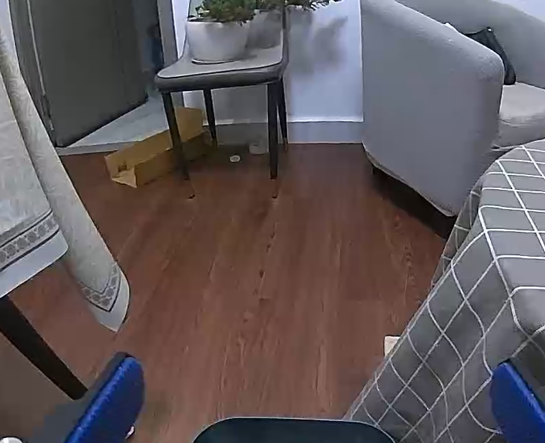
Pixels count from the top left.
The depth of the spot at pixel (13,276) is 40.3 centimetres.
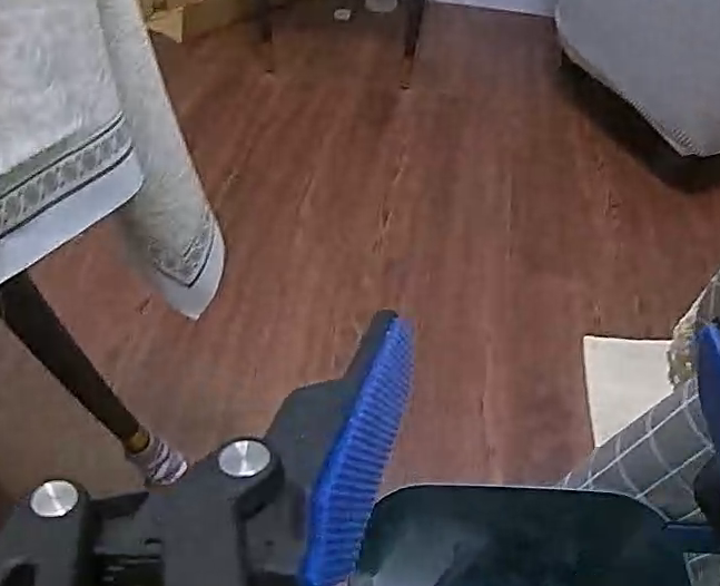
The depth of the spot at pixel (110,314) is 93.1 centimetres.
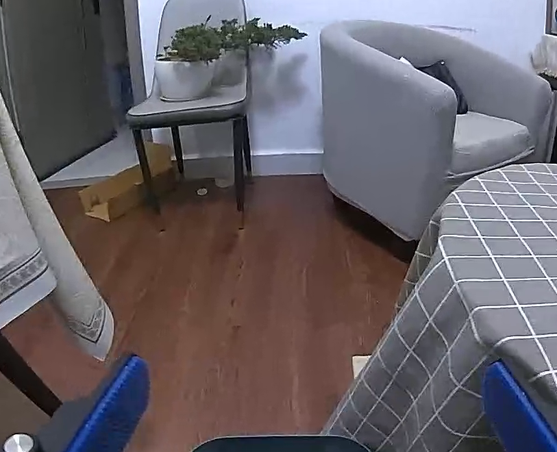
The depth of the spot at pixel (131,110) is 133.5 centimetres.
